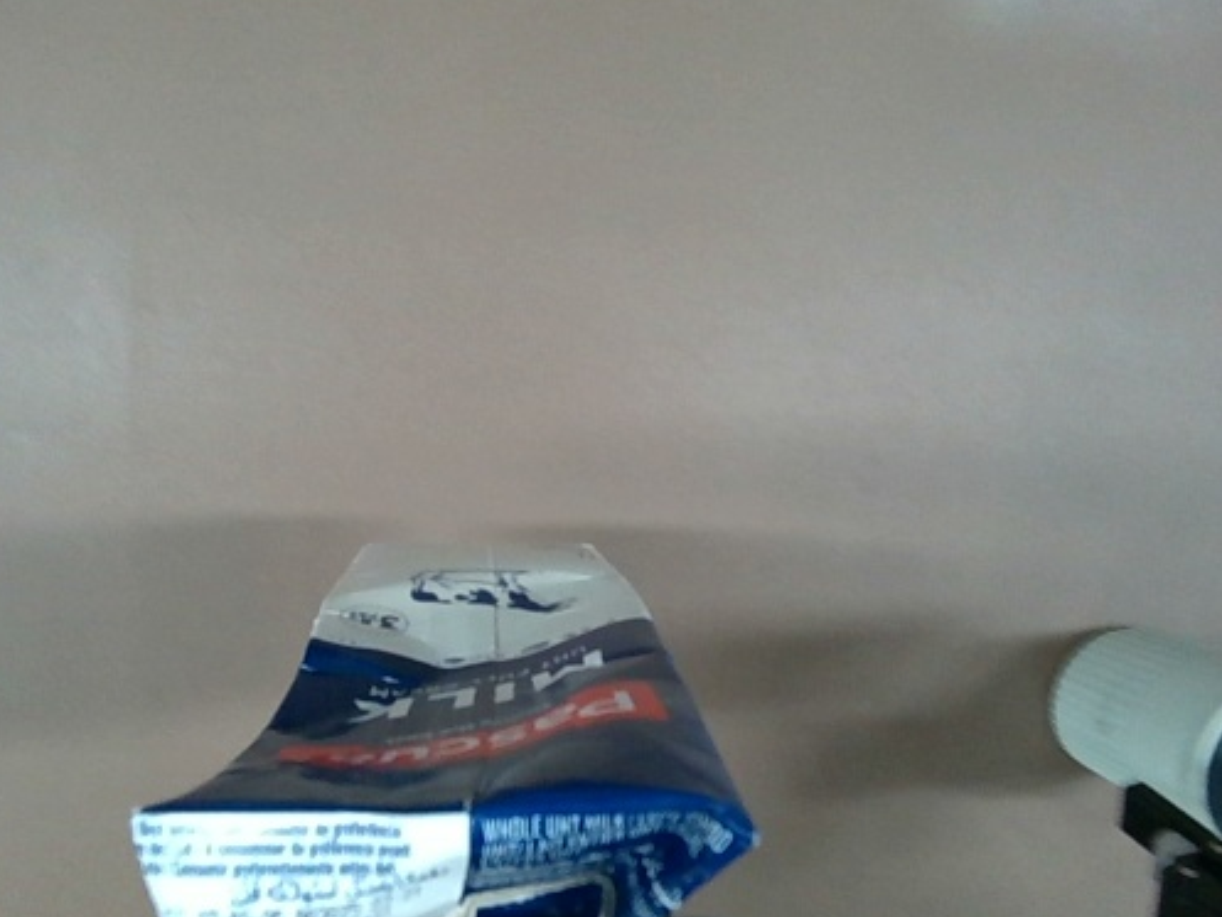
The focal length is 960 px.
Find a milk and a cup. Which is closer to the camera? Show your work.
Milk: pixel (495, 731), depth ≈ 13.4 cm
Cup: pixel (1176, 709), depth ≈ 39.3 cm
Compare the depths: 13.4 < 39.3
Closer to the camera: milk
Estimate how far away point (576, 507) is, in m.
0.423
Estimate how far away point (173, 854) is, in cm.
10.2
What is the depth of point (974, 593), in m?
0.452
